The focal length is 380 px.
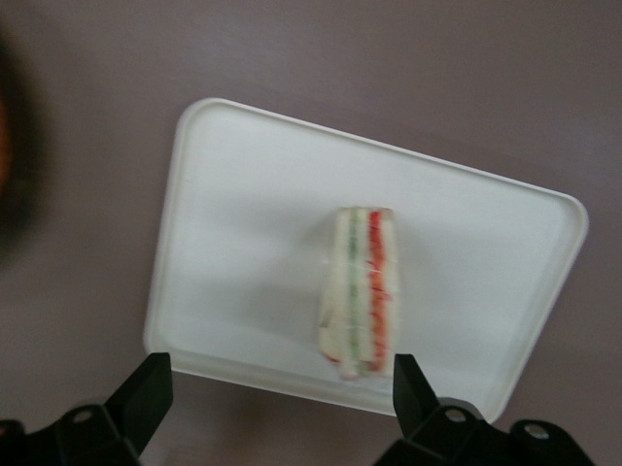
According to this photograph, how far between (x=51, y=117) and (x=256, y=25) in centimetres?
19.2

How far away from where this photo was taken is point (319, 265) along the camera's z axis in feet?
1.19

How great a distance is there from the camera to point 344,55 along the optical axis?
314 millimetres

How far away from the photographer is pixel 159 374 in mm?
137

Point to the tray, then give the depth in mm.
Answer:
(243, 223), 349 mm

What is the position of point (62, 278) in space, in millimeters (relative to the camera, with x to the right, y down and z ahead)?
(-242, 39, 361)

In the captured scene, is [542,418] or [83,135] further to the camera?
[542,418]

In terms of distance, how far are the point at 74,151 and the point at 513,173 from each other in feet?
1.29

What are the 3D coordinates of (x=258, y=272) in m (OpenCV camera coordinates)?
(-0.053, 0.033, 0.362)

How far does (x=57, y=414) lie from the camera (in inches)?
15.82

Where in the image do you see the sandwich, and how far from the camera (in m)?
(362, 291), 0.302 m

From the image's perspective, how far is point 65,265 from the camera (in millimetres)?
358

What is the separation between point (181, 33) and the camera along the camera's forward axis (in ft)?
1.01

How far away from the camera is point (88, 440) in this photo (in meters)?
0.09

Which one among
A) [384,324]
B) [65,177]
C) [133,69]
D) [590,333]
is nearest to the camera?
[384,324]

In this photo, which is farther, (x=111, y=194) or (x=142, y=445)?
(x=111, y=194)

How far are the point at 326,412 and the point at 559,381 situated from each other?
0.25 metres

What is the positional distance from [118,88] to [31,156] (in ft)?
0.33

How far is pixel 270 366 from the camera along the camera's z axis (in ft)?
1.28
